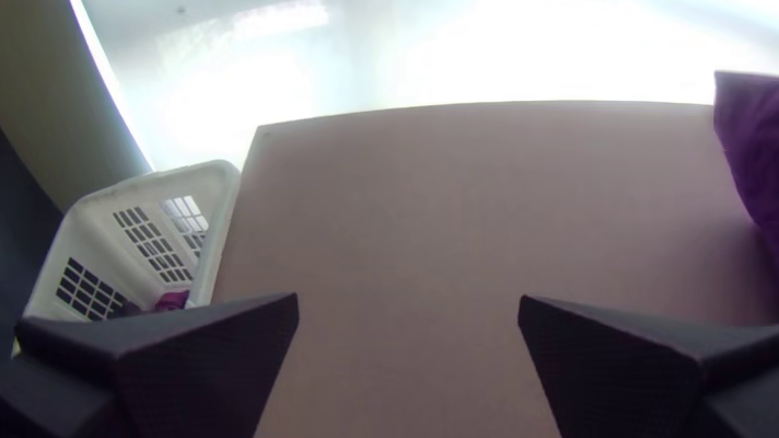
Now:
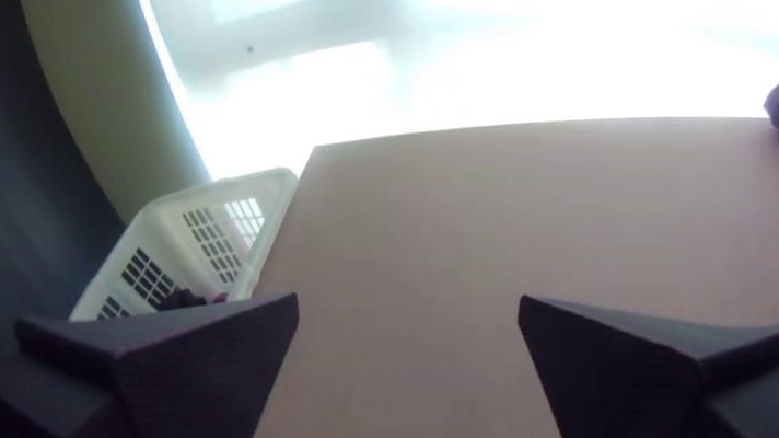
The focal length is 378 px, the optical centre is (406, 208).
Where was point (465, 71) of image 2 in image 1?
[436, 34]
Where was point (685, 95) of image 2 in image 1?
[672, 74]
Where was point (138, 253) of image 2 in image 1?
[70, 264]
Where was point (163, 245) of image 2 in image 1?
[98, 250]
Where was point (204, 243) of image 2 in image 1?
[141, 245]
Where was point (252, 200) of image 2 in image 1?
[188, 198]
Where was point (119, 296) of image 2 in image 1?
[59, 319]
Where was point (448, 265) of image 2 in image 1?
[437, 299]
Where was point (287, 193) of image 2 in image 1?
[230, 197]
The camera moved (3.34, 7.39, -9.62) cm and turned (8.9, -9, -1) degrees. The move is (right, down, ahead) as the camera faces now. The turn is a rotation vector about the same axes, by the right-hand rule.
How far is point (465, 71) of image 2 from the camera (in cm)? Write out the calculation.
In image 1: (436, 34)
Lens distortion: too large to triangulate
Depth by eye ~ 71.5 cm
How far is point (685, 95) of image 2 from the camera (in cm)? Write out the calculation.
In image 1: (672, 74)
Lens distortion: too large to triangulate
Depth by eye ~ 66.3 cm
